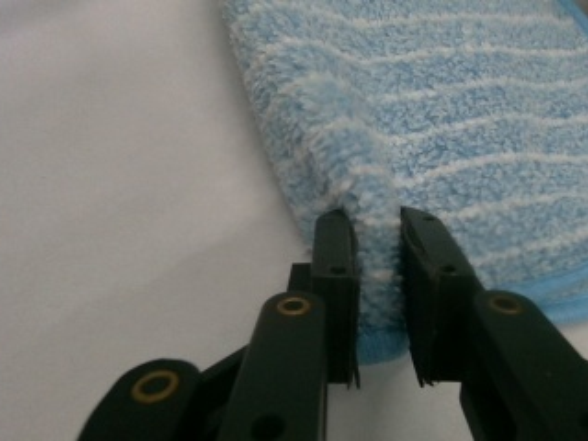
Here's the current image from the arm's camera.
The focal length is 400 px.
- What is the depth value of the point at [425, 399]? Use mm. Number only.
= 105
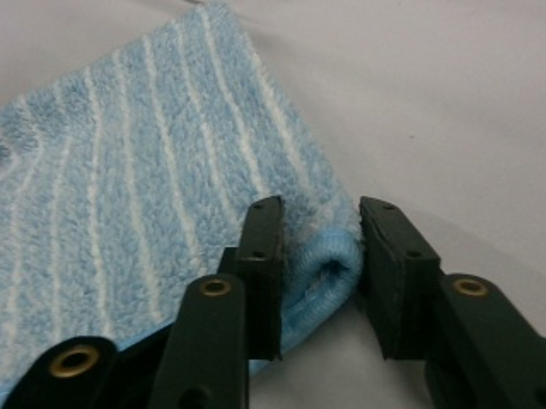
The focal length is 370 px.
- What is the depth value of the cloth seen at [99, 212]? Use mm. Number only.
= 125
